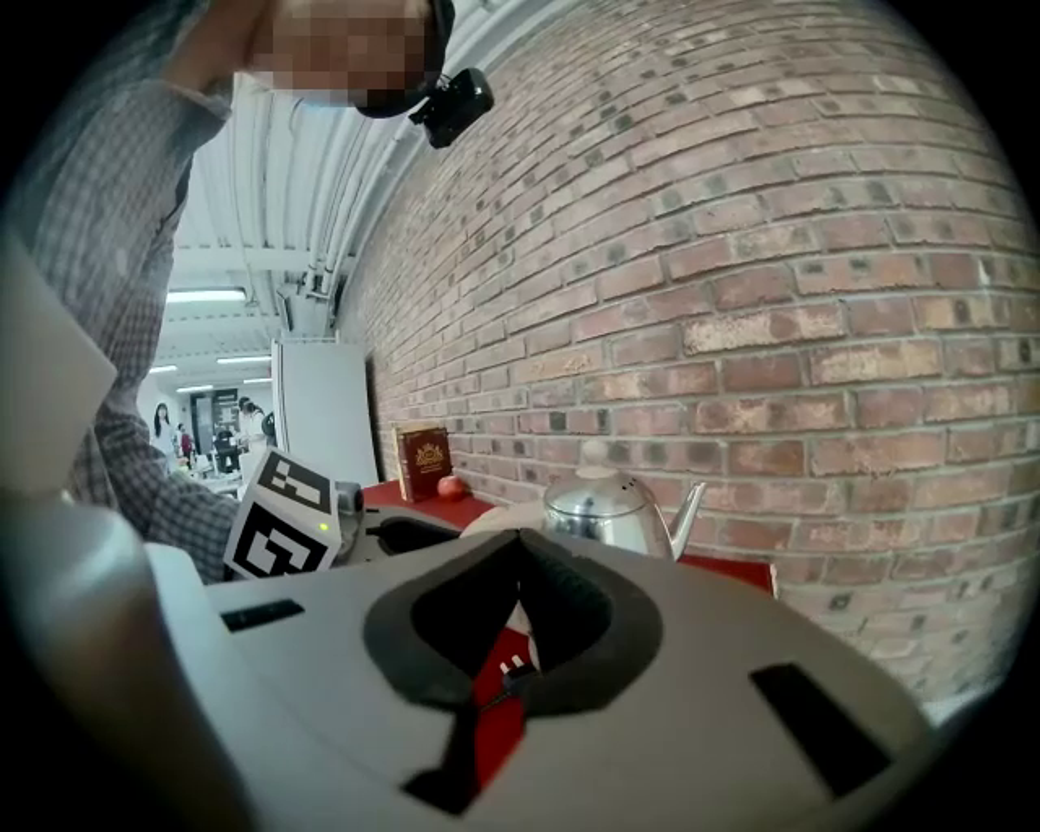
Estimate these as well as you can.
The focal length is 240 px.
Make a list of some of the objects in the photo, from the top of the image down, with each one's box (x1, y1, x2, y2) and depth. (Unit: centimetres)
- dark red book: [396, 427, 452, 502], 74.7 cm
- silver metal kettle: [543, 440, 707, 561], 17.5 cm
- red apple: [437, 474, 466, 502], 69.8 cm

